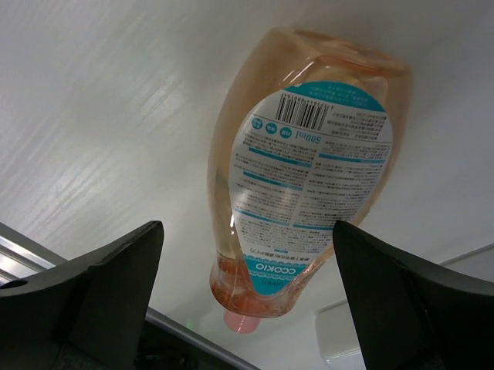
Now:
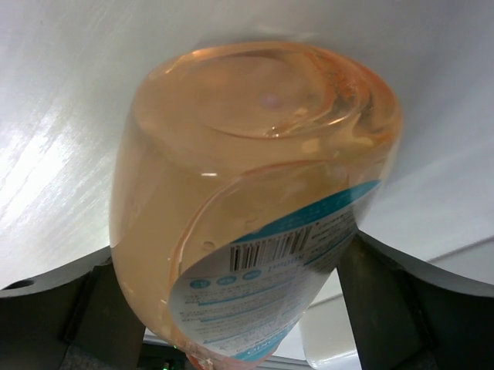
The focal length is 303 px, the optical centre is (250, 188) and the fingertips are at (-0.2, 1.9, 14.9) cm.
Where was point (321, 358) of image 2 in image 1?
[332, 353]
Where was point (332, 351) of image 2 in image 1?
[342, 348]
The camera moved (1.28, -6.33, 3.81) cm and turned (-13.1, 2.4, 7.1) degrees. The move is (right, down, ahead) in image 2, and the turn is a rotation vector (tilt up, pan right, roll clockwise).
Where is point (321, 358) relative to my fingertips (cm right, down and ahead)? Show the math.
Match in image 1: (332, 353)
Lens distortion: small
Without the rotation = (332, 353) rotated by (13.1, -2.4, -7.1) degrees = (326, 262)
Shift in y = 262 - 358 = -96 px
Pixels from centre = 262 - 188 = 74 px
Depth = (focal length × move down - pixels from centre × move ahead) / shift = (303 × (-6.33) - 74 × 3.81) / (-96) = (-1917.99 - 281.94) / (-96) = -2199.93 / (-96) = 22.9 cm
Right of the camera ≈ 5.5 cm
Down from the camera ≈ 13.0 cm
From the fingertips = (right, down, depth) - fingertips = (5.5, 13.0, 22.9) - (-0.2, 1.9, 14.9) = (5.7, 11.1, 8.0) cm
Between the fingers? no
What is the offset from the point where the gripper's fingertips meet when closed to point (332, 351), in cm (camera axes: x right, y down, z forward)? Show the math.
Match in image 1: (342, 348)
Lens distortion: small
Without the rotation = (342, 348) rotated by (13.1, -2.4, -7.1) degrees = (335, 256)
Shift in y = 256 - 351 = -95 px
Pixels from centre = 256 - 188 = 68 px
Depth = (focal length × move down - pixels from centre × move ahead) / shift = (303 × (-6.33) - 68 × 3.81) / (-95) = (-1917.99 - 259.08) / (-95) = -2177.07 / (-95) = 22.9 cm
Right of the camera ≈ 6.3 cm
Down from the camera ≈ 12.5 cm
From the fingertips = (right, down, depth) - fingertips = (6.3, 12.5, 22.9) - (-0.2, 1.9, 14.9) = (6.5, 10.6, 8.0) cm
Between the fingers? no
